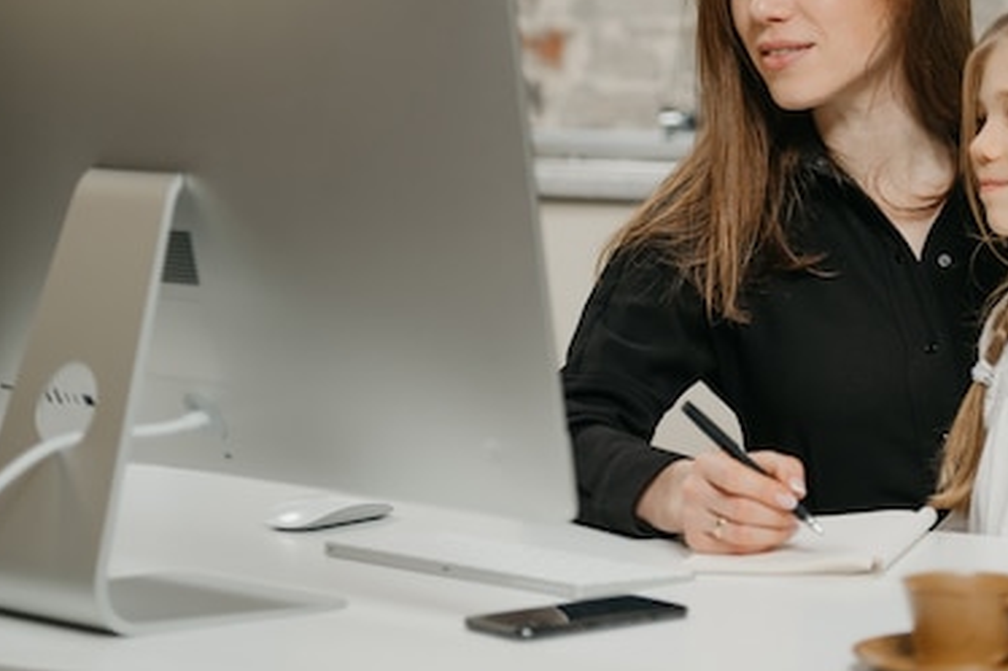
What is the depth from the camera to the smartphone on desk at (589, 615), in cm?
163.9
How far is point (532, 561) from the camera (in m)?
1.832
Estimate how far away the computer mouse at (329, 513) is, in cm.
205.4
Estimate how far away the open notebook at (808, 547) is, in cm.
185.4
